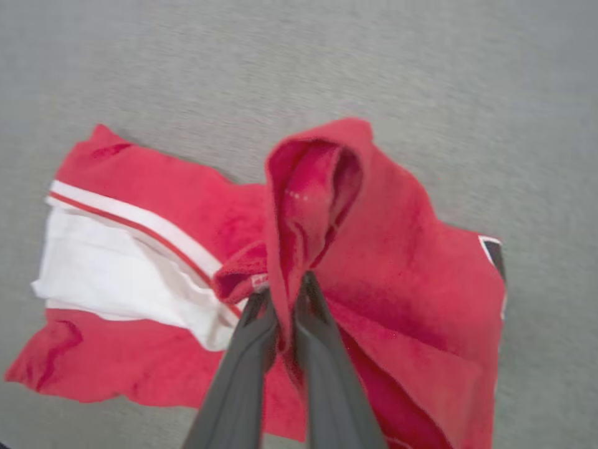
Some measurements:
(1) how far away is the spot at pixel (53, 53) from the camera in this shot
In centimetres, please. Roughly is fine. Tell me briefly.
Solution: 25 cm, roughly.
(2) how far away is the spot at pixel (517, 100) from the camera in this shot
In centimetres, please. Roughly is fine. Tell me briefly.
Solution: 22 cm, roughly.
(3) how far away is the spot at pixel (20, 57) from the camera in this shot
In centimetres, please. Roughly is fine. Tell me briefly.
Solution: 26 cm, roughly.
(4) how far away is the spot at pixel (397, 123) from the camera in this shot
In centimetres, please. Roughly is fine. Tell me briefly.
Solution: 21 cm, roughly.
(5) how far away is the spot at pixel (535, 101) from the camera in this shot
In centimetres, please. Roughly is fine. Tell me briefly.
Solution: 22 cm, roughly.
